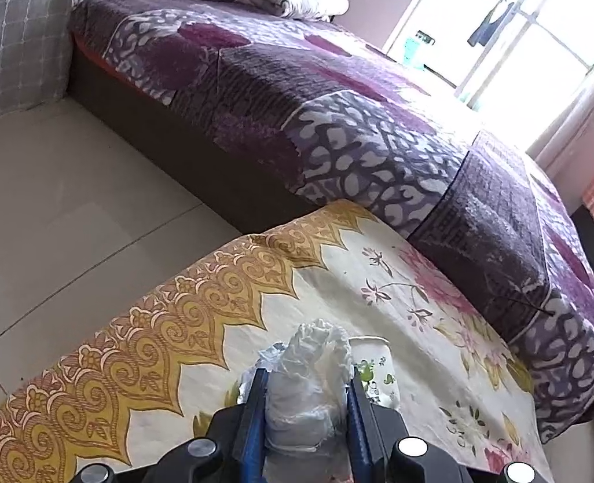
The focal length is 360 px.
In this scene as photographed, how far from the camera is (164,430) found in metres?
0.237

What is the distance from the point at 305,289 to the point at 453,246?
29.1cm

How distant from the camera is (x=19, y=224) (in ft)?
1.926

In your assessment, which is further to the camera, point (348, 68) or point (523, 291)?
point (348, 68)

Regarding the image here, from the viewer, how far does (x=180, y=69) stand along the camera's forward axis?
2.229ft

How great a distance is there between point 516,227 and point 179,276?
61.3 cm

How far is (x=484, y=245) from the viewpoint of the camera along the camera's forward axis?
21.10 inches

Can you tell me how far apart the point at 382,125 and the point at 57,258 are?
0.676 meters

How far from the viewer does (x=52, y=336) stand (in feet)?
1.567

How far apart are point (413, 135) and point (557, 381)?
56.7cm

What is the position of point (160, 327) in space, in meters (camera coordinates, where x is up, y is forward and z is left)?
(-0.074, 0.299, 0.124)

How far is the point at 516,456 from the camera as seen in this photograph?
1.123 ft

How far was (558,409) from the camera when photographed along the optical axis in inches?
19.15

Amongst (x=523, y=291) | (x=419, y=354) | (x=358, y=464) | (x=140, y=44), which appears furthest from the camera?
(x=140, y=44)

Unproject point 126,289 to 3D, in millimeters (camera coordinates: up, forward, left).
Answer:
(-79, 601, 315)

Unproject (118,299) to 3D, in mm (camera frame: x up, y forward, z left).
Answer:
(-94, 581, 321)

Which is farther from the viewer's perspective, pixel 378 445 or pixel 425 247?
pixel 425 247

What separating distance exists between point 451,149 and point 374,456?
0.779m

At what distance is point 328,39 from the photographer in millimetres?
1323

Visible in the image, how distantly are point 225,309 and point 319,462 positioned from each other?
26.5 centimetres

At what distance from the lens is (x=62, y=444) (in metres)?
0.192

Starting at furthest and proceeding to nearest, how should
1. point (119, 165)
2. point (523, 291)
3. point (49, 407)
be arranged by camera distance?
point (119, 165) → point (523, 291) → point (49, 407)

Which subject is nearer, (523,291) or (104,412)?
(104,412)
